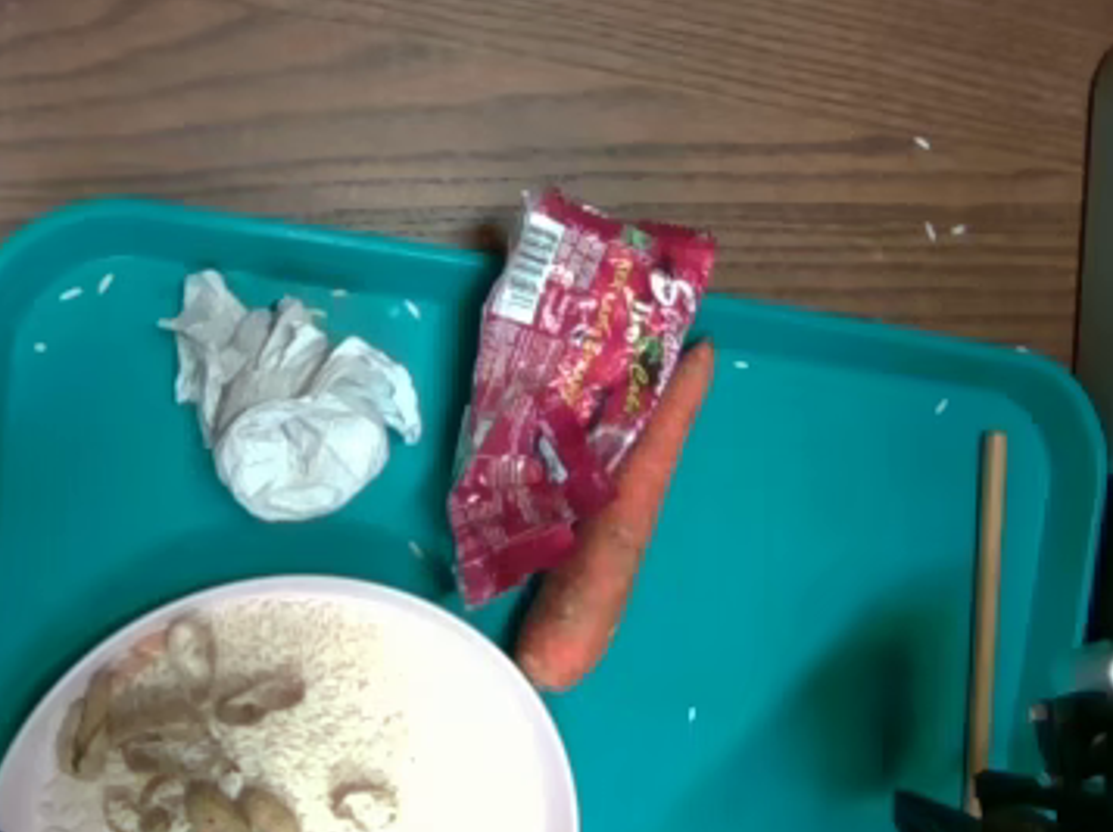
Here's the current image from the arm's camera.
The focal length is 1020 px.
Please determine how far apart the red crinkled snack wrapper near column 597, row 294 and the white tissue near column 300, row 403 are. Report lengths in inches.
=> 3.9
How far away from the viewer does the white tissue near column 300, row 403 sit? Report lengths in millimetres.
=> 298
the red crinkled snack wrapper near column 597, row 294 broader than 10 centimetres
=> No.
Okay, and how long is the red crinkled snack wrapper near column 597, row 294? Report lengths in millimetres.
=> 127
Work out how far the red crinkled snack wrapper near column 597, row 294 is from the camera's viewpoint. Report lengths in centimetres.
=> 31.8
